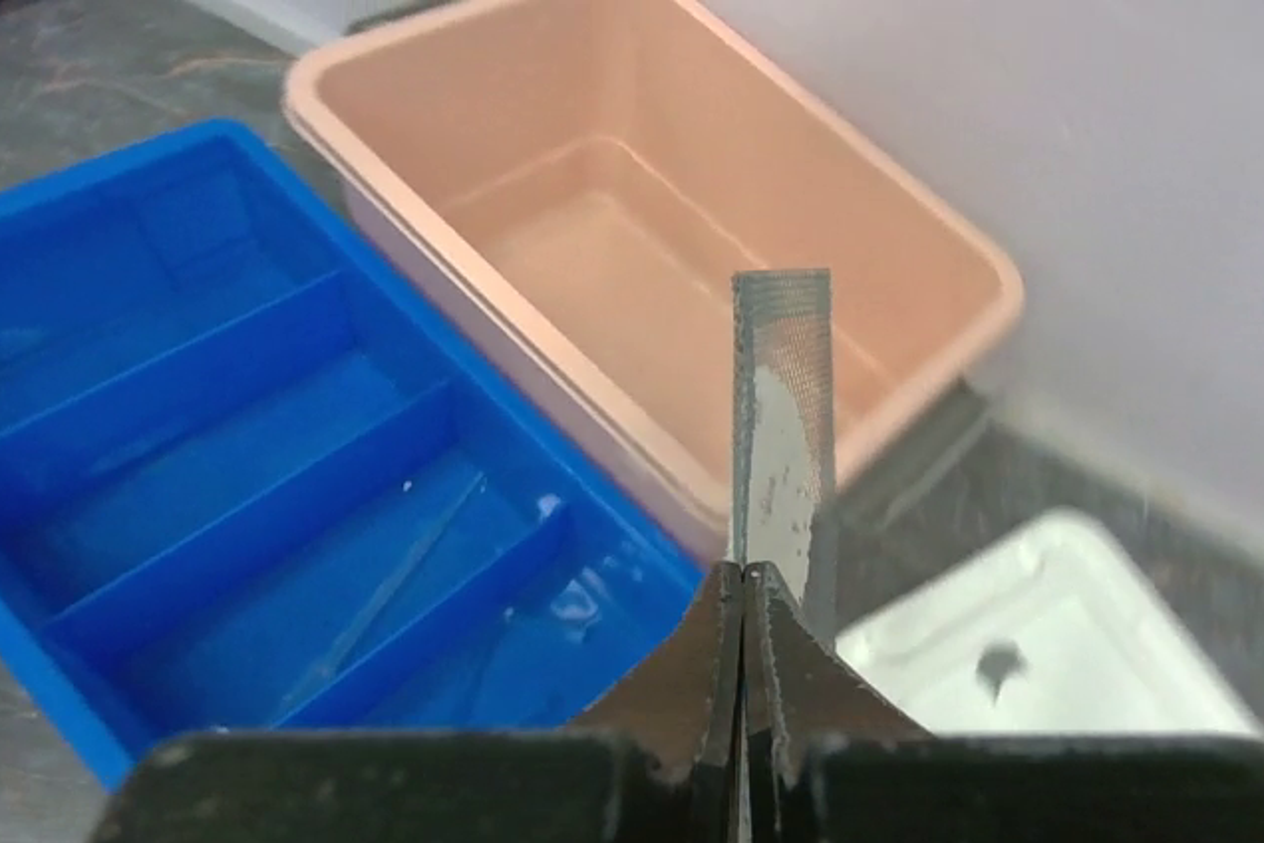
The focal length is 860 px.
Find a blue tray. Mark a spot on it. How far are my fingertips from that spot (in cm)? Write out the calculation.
Where the fingertips would meet: pixel (743, 577), depth ~ 15.0 cm
Blue tray: pixel (269, 527), depth ~ 37.0 cm
Ahead = object depth - fingertip depth = 37.0 - 15.0 = 22.0 cm
Right of the fingertips ~ -20.8 cm
Down from the fingertips ~ 0.4 cm
Total distance = sqrt(ahead**2 + right**2 + down**2) = sqrt(22.0**2 + (-20.8)**2 + 0.4**2) = 30.3 cm
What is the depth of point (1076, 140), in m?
0.436
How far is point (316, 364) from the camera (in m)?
0.444
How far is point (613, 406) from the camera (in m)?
0.317
